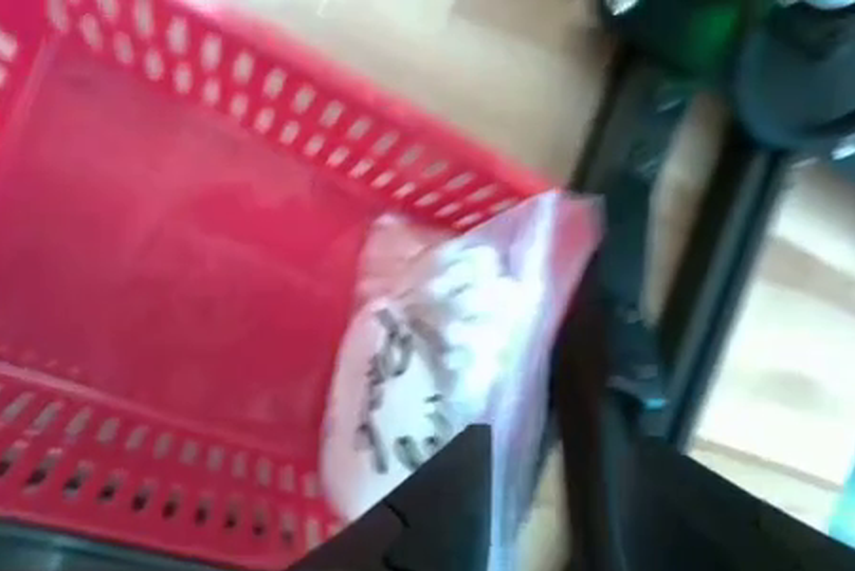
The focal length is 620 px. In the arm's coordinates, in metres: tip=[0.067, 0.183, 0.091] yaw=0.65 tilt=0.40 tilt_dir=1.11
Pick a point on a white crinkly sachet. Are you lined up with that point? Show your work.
White crinkly sachet: at (429, 361)
Spot straight below the gripper: (418, 346)
Error right in the picture ≈ -0.014 m
Error up in the picture ≈ 0.009 m (measured parallel to the ground, though from here the point appears below the landing spot)
Picture right, in the arm's axes = (cos(yaw), sin(yaw)) = (cos(0.65), sin(0.65)) = (0.796, 0.605)
Picture up, in the arm's axes = (-sin(yaw), cos(yaw)) = (-0.605, 0.796)
Move = error right × picture right + error up × picture up = -0.014 × (0.796, 0.605) + 0.009 × (-0.605, 0.796) = (-0.017, -0.001) m
New position = tip + move = (0.067, 0.183) + (-0.017, -0.001) = (0.050, 0.182) m
Length of the move = √((-0.017)² + (-0.001)²) = 0.017 m
Lined up (within 0.02 m)? 0.017 < 0.02, so yes
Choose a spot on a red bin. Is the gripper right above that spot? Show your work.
Red bin: at (137, 247)
Spot straight below the gripper: (418, 346)
Error right in the picture ≈ -0.079 m
Error up in the picture ≈ 0.033 m
Picture right, in the arm's axes = (cos(yaw), sin(yaw)) = (cos(0.65), sin(0.65)) = (0.796, 0.605)
Picture up, in the arm's axes = (-sin(yaw), cos(yaw)) = (-0.605, 0.796)
Move = error right × picture right + error up × picture up = -0.079 × (0.796, 0.605) + 0.033 × (-0.605, 0.796) = (-0.083, -0.022) m
New position = tip + move = (0.067, 0.183) + (-0.083, -0.022) = (-0.016, 0.161) m
Length of the move = √((-0.083)² + (-0.022)²) = 0.086 m
Lined up (within 0.02 m)? 0.086 ≥ 0.02, so no
